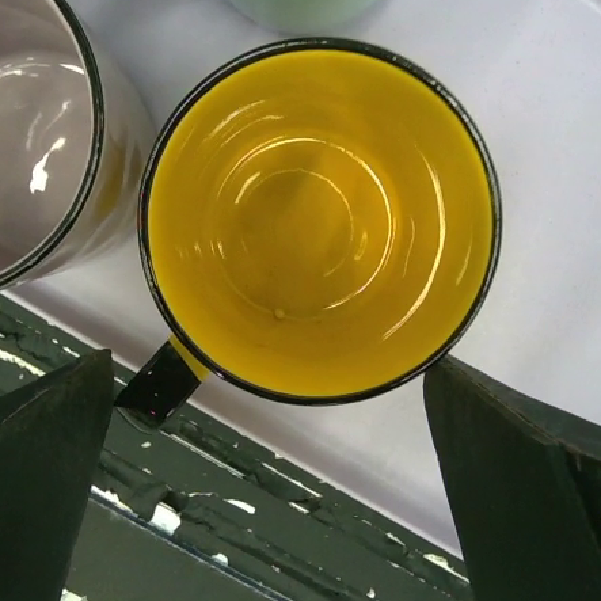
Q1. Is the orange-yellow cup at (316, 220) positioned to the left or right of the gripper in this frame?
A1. Right

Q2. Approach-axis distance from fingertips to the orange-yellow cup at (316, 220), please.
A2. About 4.4 centimeters

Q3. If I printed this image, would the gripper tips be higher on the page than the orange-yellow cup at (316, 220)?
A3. No

